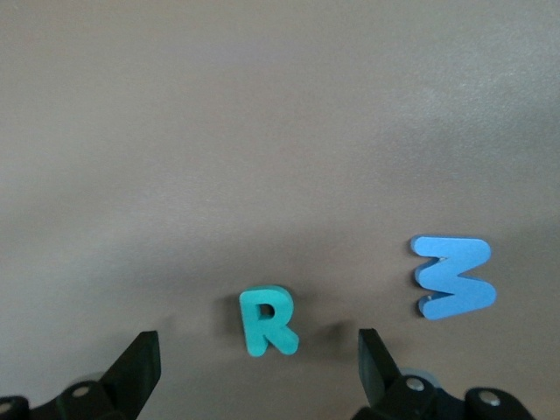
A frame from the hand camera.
Does the camera see the point at (472, 87) from a shorter distance than the point at (64, 342)? (Y/N)
=> Y.
distance camera the point at (242, 346)
=> 17.8 cm.
Say the depth of the point at (142, 214).
=> 18.2 cm.
How far does the camera sit from the point at (64, 227)?
=> 19.1 cm.
Measure the straight-line distance from the point at (242, 346) to the point at (142, 214).
=> 8.9 cm.
For this image, determine the depth of the point at (323, 388).
=> 17.2 cm.
What's the depth to the point at (522, 290)?
=> 15.2 cm.
how far between the point at (472, 87) and the point at (522, 290)
=> 9.4 cm.
